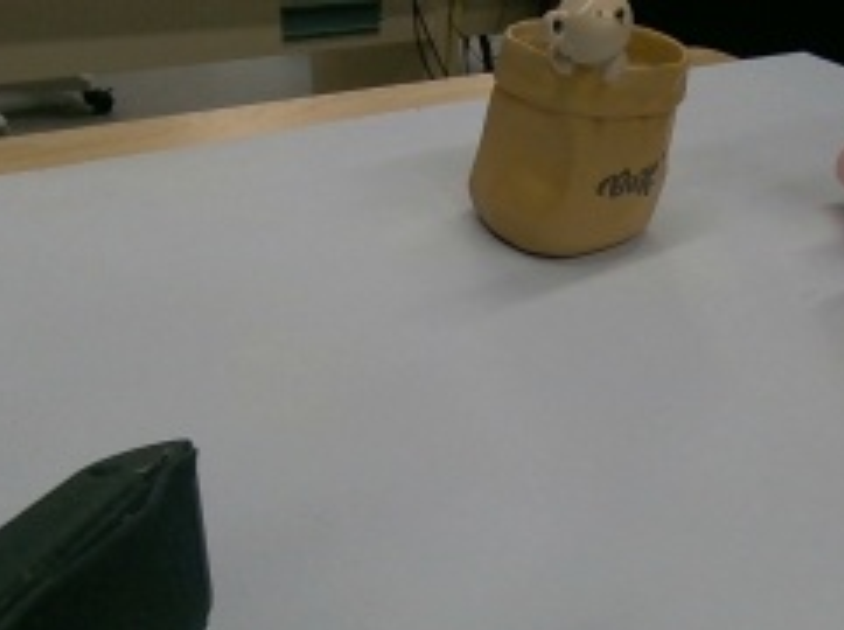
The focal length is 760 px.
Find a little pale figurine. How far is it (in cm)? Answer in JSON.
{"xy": [590, 43], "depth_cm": 26.0}
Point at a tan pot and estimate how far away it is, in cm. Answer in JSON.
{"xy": [576, 134], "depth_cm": 28.7}
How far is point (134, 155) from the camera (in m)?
0.360
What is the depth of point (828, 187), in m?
0.422
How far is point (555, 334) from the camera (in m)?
0.280
